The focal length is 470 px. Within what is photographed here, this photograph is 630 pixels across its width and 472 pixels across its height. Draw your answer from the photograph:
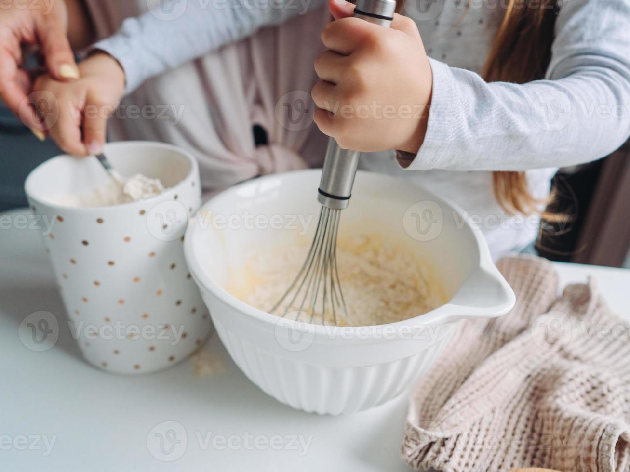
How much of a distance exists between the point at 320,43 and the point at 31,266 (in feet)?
1.38

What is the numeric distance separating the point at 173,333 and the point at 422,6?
1.28 ft

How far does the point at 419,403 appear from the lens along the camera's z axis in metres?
0.38

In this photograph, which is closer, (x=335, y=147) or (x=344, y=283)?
(x=335, y=147)

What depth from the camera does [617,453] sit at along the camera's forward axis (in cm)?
33

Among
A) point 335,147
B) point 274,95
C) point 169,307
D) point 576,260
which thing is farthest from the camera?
point 576,260

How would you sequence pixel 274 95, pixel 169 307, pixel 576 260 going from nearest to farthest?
pixel 169 307 → pixel 274 95 → pixel 576 260

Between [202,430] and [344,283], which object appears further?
[344,283]

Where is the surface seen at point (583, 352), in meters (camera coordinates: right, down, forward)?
(0.24, 0.10, 0.41)

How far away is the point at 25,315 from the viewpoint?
47cm

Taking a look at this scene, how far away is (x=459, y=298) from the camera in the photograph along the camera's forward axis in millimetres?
327

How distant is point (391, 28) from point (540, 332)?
0.99 ft

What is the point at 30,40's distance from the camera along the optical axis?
489 mm

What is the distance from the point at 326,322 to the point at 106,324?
0.61 feet

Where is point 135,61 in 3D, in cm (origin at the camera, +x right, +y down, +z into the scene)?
(-19, -18, 50)

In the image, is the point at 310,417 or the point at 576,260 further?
the point at 576,260

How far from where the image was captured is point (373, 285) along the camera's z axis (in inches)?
18.4

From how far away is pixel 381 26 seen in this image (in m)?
0.29

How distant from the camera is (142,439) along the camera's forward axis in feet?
1.19

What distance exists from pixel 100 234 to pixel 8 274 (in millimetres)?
240

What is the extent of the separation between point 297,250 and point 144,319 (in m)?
0.16

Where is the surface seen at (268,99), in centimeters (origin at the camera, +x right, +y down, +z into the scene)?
(-6, -17, 60)

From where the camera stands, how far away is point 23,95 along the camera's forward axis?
45 centimetres
